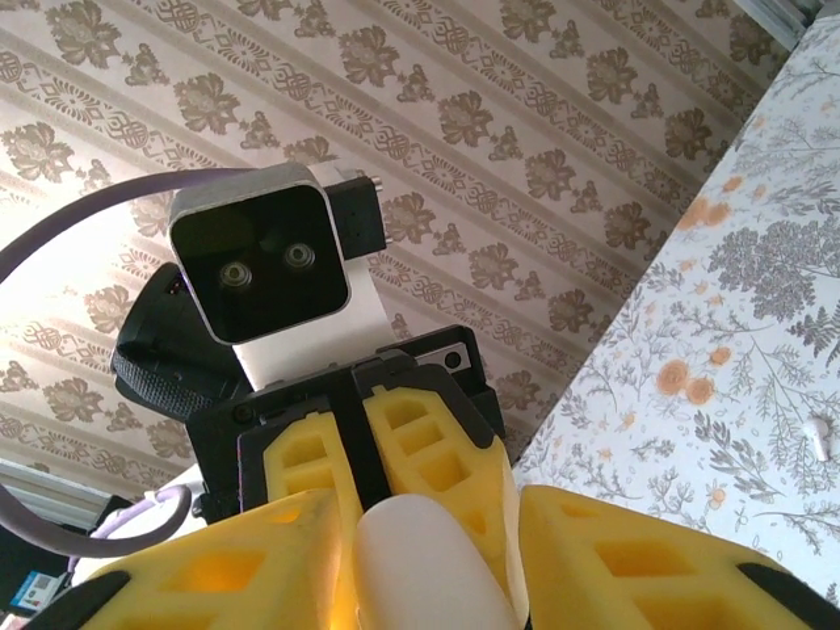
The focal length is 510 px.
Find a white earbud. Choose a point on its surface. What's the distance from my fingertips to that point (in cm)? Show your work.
Where the fingertips would meet: pixel (430, 509), depth ≈ 9.3 cm
White earbud: pixel (815, 427), depth ≈ 37.8 cm
Ahead = object depth - fingertip depth = 37.8 - 9.3 = 28.5 cm
Right of the fingertips ≈ 29.2 cm
Down from the fingertips ≈ 4.9 cm
Total distance = sqrt(ahead^2 + right^2 + down^2) = sqrt(28.5^2 + 29.2^2 + 4.9^2) = 41.1 cm
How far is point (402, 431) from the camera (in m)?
0.126
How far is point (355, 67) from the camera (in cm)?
60.1
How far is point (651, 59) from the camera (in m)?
0.647
